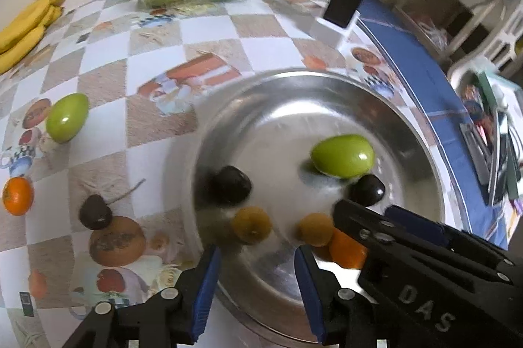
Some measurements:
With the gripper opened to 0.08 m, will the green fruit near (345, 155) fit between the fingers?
Yes.

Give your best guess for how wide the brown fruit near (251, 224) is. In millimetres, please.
About 25 mm.

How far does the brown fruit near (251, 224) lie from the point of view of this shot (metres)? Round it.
About 0.15 m.

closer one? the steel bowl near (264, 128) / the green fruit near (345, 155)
The green fruit.

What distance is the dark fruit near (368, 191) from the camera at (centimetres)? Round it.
About 17 cm.

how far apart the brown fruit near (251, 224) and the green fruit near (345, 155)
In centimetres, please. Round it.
About 9 cm.

